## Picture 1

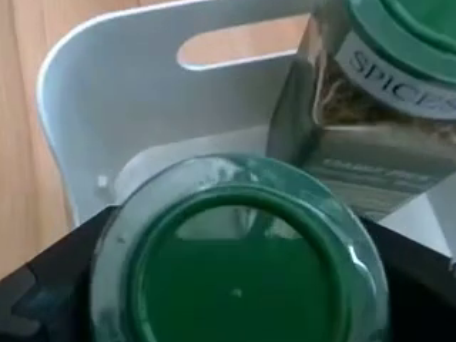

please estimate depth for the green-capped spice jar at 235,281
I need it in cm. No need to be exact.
The range from the camera to the green-capped spice jar at 235,281 is 7 cm.
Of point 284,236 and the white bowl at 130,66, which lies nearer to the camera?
The nearer to the camera, of point 284,236 and the white bowl at 130,66, is point 284,236.
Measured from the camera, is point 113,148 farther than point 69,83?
Yes
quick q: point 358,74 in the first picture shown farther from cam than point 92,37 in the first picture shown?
No
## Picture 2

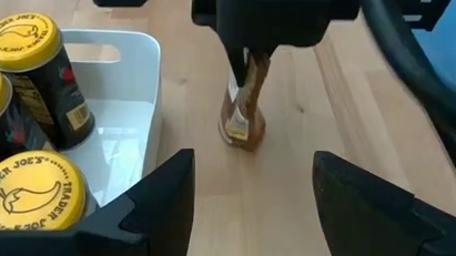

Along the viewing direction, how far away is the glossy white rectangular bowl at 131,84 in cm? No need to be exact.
The glossy white rectangular bowl at 131,84 sits 32 cm from the camera.
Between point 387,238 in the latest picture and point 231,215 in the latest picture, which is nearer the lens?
Looking at point 231,215 in the latest picture and point 387,238 in the latest picture, the camera sits closer to point 387,238 in the latest picture.
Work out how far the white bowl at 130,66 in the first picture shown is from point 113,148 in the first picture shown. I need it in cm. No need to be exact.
In the real scene, the white bowl at 130,66 in the first picture shown and point 113,148 in the first picture shown are separated by 4 cm, point to point.
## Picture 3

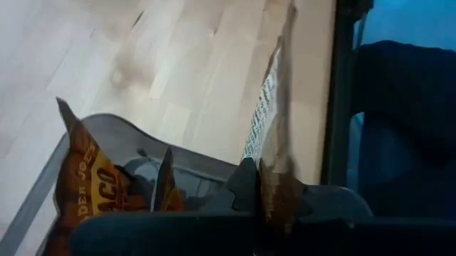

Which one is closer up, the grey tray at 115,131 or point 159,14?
Between the grey tray at 115,131 and point 159,14, the lens is nearest to the grey tray at 115,131.
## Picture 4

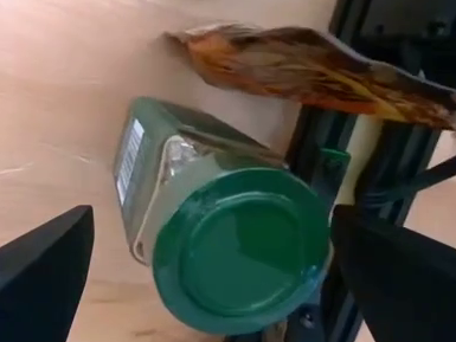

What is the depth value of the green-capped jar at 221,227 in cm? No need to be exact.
The green-capped jar at 221,227 sits 9 cm from the camera.
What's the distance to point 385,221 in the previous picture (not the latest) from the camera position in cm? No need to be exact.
The distance between the lens and point 385,221 in the previous picture (not the latest) is 3 cm.
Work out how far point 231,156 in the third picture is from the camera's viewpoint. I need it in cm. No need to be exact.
From the look of it, point 231,156 in the third picture is 23 cm from the camera.
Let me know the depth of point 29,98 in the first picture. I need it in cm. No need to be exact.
Point 29,98 in the first picture sits 20 cm from the camera.
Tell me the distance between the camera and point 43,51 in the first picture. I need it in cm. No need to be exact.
Relative to the camera, point 43,51 in the first picture sits at a depth of 21 cm.
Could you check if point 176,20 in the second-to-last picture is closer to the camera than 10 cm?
No
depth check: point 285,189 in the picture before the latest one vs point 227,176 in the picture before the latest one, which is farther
In terms of distance to the camera, between point 285,189 in the picture before the latest one and point 227,176 in the picture before the latest one the larger belongs to point 227,176 in the picture before the latest one.
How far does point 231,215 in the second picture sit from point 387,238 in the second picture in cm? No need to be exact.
The straight-line distance between point 387,238 in the second picture and point 231,215 in the second picture is 22 cm.
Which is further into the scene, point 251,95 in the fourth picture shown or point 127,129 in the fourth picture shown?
Of point 251,95 in the fourth picture shown and point 127,129 in the fourth picture shown, the one with the larger depth is point 251,95 in the fourth picture shown.
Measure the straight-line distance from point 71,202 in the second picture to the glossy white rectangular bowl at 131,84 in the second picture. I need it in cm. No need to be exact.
In the real scene, point 71,202 in the second picture and the glossy white rectangular bowl at 131,84 in the second picture are separated by 17 cm, point to point.
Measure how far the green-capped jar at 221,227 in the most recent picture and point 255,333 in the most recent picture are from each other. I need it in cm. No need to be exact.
The real-world distance between the green-capped jar at 221,227 in the most recent picture and point 255,333 in the most recent picture is approximately 16 cm.
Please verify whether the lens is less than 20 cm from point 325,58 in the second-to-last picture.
No
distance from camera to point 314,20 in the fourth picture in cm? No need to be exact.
Measured from the camera, point 314,20 in the fourth picture is 19 cm away.
